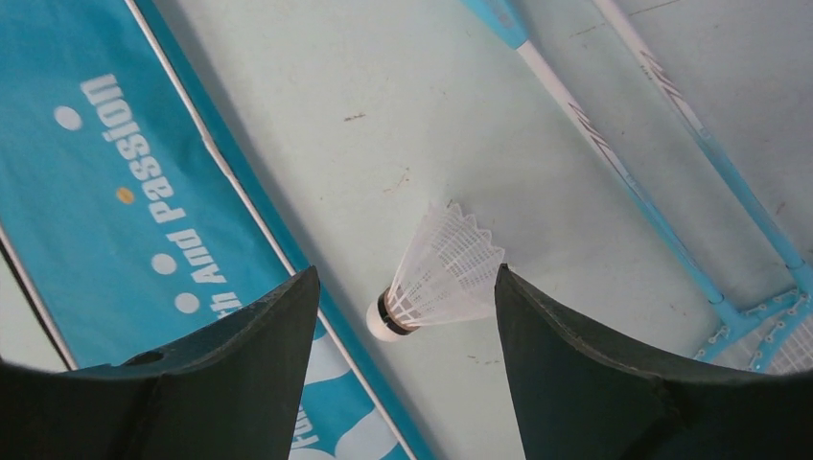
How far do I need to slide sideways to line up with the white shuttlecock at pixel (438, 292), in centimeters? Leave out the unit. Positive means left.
-1.7
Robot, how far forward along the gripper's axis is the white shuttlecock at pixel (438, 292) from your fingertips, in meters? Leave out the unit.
0.035
